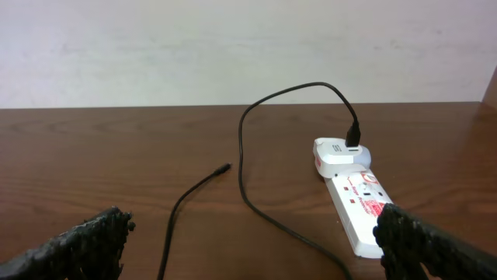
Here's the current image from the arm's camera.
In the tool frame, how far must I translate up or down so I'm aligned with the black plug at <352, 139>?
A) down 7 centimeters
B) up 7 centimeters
A)
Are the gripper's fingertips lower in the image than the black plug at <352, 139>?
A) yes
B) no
A)
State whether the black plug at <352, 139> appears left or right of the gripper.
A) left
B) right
B)
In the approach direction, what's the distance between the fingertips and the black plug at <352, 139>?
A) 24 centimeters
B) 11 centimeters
A)
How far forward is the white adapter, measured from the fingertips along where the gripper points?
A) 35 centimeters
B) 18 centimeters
B)
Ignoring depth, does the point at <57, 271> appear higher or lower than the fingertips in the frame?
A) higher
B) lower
B)
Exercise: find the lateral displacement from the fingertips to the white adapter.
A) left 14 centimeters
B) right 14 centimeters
B)
